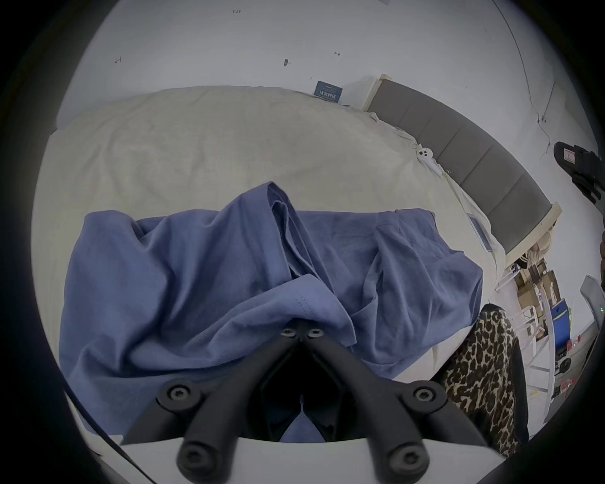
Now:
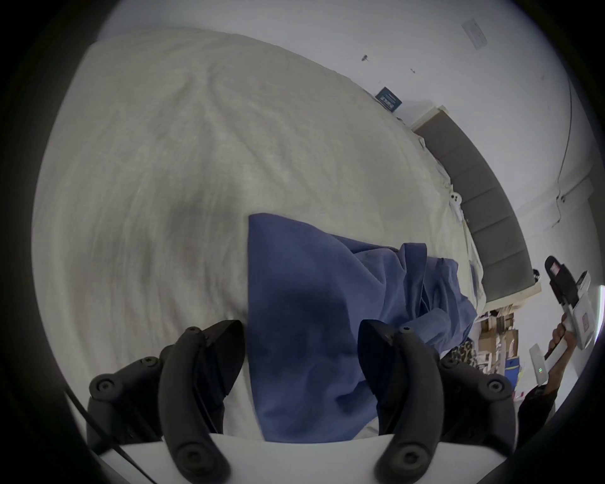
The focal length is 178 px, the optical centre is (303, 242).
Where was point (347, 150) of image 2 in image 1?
[221, 142]
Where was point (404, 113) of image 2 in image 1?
[350, 98]
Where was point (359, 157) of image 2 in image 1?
[236, 143]
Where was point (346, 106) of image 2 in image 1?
[250, 108]
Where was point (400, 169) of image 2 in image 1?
[316, 139]
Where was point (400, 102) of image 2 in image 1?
[340, 89]
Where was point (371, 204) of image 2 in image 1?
[237, 178]
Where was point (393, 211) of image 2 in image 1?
[281, 176]
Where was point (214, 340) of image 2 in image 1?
on the gripper
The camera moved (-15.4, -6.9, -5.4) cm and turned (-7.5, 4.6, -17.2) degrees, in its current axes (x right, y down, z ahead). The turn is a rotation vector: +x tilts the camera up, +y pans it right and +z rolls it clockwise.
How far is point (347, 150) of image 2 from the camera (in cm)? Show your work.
Match in image 1: (221, 142)
Lens distortion: too large to triangulate
Estimated depth: about 24.6 cm
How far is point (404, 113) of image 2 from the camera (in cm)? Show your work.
Match in image 1: (350, 98)
Lens distortion: too large to triangulate
Estimated depth: about 88.2 cm
